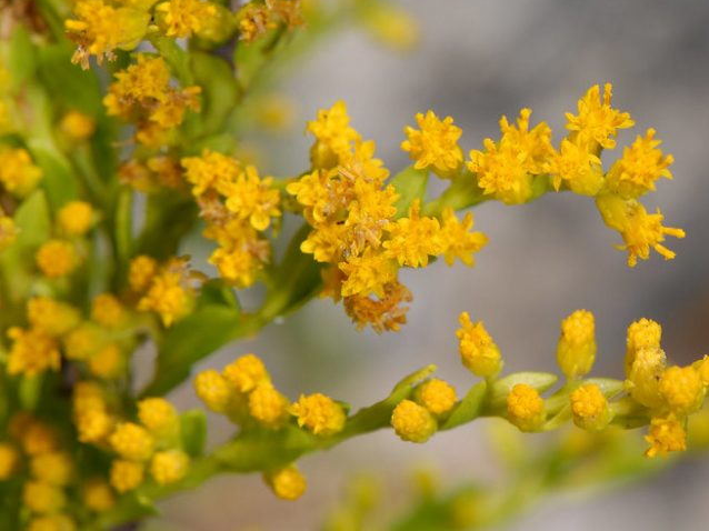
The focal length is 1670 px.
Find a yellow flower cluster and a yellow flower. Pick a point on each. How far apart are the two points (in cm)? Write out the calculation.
Yellow flower cluster: pixel (369, 224), depth ≈ 13.4 cm
Yellow flower: pixel (512, 160), depth ≈ 13.6 cm
Difference across the image ≈ 1.3 cm
Depth difference = 13.6 − 13.4 = 0.2 cm
Straight-line distance = √(difference across the image² + depth difference²) = √(1.3² + 0.2²) = 1.3 cm
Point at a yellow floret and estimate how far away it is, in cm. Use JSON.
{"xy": [577, 344], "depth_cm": 14.3}
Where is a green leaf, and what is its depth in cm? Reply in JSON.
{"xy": [192, 344], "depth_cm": 15.3}
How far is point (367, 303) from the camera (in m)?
0.14
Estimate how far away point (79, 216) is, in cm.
15.9
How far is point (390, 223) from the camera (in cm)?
13.3
